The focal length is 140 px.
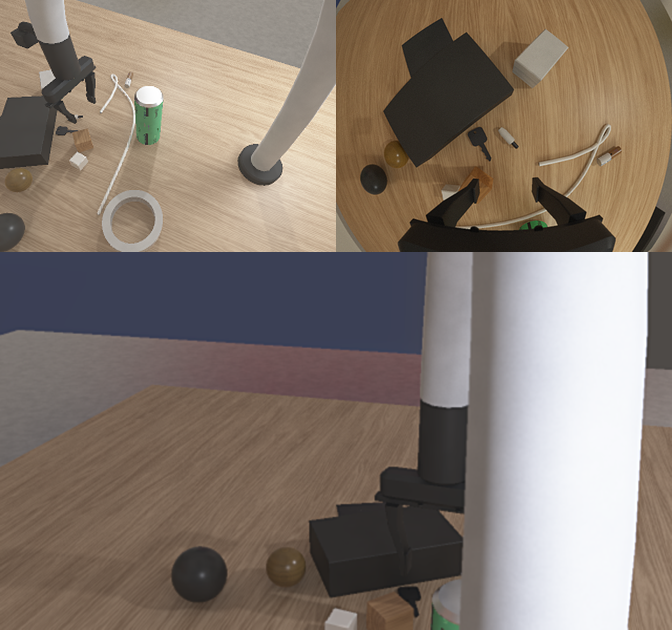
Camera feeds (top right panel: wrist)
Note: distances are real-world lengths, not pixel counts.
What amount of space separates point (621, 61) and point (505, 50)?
219 mm

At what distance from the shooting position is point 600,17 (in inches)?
6.89

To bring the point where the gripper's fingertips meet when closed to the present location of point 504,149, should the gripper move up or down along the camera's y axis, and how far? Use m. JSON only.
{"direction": "up", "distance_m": 0.029}

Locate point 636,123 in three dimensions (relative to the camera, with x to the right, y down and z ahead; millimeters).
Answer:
(256, -6, 192)

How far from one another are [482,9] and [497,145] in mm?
219

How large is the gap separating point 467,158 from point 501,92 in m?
0.107

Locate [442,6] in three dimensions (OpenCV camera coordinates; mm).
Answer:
(-110, -213, 173)

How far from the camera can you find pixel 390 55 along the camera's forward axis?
7.05 inches

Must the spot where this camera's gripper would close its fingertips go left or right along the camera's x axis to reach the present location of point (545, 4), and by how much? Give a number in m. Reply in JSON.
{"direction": "right", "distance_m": 0.070}

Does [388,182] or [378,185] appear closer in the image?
[378,185]

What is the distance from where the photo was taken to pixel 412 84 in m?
0.142

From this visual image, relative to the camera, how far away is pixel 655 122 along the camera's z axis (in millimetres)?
192

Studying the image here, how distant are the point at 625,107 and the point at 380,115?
1.448 feet

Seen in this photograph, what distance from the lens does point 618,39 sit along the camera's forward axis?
0.586ft

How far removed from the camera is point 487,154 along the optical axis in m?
0.191

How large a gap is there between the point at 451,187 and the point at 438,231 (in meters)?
0.146

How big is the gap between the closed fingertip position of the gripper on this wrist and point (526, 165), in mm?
65

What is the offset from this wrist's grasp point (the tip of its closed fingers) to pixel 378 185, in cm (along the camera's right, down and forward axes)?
(-21.1, 3.7, 2.1)

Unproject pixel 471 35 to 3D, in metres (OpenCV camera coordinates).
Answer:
(-0.048, -0.135, 0.180)

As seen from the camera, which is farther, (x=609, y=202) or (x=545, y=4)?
(x=609, y=202)

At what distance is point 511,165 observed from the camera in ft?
0.639

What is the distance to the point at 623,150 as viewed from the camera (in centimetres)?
19.5

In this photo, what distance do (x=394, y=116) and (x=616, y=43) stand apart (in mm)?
386

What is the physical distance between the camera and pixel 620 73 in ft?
0.605

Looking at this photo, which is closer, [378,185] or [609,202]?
[378,185]
